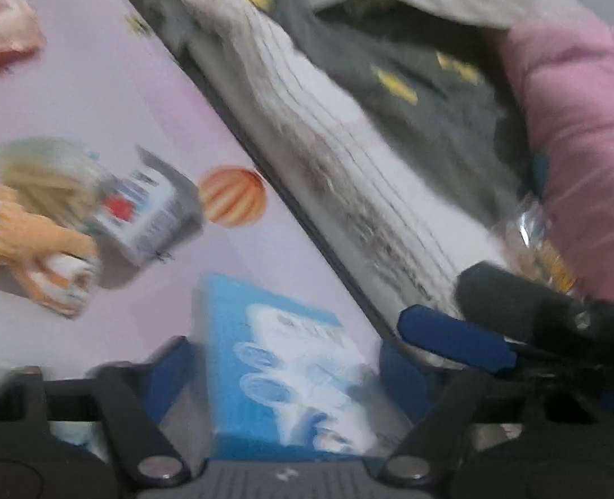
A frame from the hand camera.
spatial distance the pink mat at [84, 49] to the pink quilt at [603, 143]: 575 millimetres
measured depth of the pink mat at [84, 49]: 403 millimetres
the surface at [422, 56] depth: 521 millimetres
